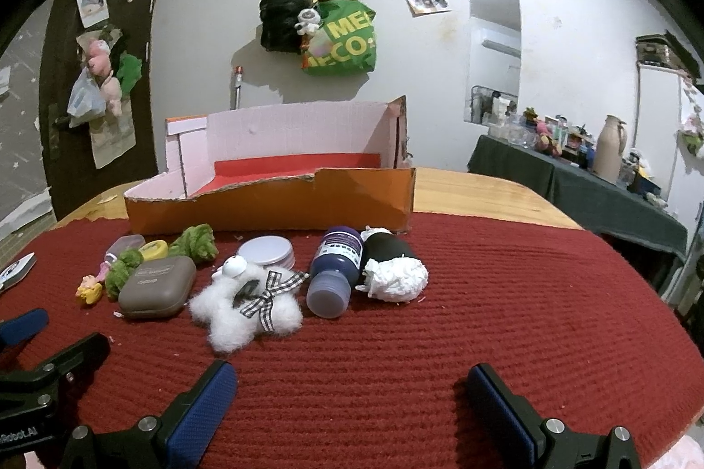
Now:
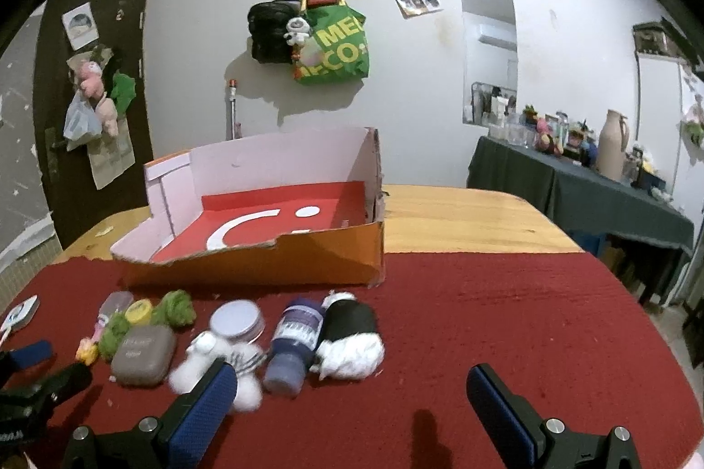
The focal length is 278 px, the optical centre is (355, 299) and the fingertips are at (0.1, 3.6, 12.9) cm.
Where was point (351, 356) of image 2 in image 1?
[400, 274]
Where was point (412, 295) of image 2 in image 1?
[437, 243]
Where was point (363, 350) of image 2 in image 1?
[411, 270]
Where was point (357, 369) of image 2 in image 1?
[405, 289]
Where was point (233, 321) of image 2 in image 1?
[264, 251]
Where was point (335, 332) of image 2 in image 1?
[378, 256]
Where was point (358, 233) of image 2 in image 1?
[392, 175]
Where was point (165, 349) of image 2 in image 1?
[185, 277]
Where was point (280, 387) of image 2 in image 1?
[328, 301]
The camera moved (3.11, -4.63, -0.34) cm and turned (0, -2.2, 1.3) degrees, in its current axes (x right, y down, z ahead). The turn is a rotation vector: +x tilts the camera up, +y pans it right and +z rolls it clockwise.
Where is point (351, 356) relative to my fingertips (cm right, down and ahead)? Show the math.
Same point in image 1: (400, 274)
Lens distortion: small
Corrected for the turn = (400, 274) rotated by (0, 2.2, -1.3) degrees = (410, 273)
Parallax in y = 273 - 356 = -83 px
Pixels from centre = 273 - 299 = -26 px
Depth = (focal length * move down - pixels from centre * move ahead) / parallax = (278 * (-4.63) - (-26) * (-0.34)) / (-83) = (-1287.14 - 8.84) / (-83) = -1295.98 / (-83) = 15.6 cm
Right of the camera = (x - centre x) * depth / focal length = (351 - 355) * 15.6 / 278 = -0.2 cm
Down from the camera = (y - centre y) * depth / focal length = (356 - 299) * 15.6 / 278 = 3.2 cm
From the fingertips = (right, down, depth) - fingertips = (-0.2, 3.2, 15.6) - (0.1, 3.6, 12.9) = (-0.3, -0.4, 2.7) cm
Between the fingers? no
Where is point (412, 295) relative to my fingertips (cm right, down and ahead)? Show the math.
Same point in image 1: (437, 243)
Lens distortion: small
Corrected for the turn = (437, 243) rotated by (0, 2.2, -1.3) degrees = (447, 240)
Parallax in y = 240 - 295 = -55 px
Pixels from centre = 240 - 299 = -59 px
Depth = (focal length * move down - pixels from centre * move ahead) / parallax = (278 * (-4.63) - (-59) * (-0.34)) / (-55) = (-1287.14 - 20.06) / (-55) = -1307.2 / (-55) = 23.8 cm
Right of the camera = (x - centre x) * depth / focal length = (412 - 355) * 23.8 / 278 = 4.9 cm
Down from the camera = (y - centre y) * depth / focal length = (295 - 299) * 23.8 / 278 = -0.3 cm
From the fingertips = (right, down, depth) - fingertips = (4.9, -0.3, 23.8) - (0.1, 3.6, 12.9) = (4.8, -3.9, 10.9) cm
Between the fingers? no
